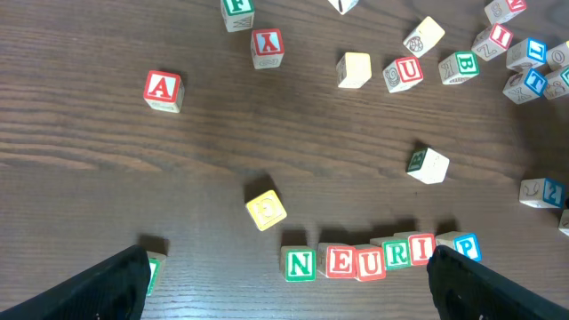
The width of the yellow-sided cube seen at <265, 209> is 3.0 cm.
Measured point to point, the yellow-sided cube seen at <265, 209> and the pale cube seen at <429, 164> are 18.9 cm apart.
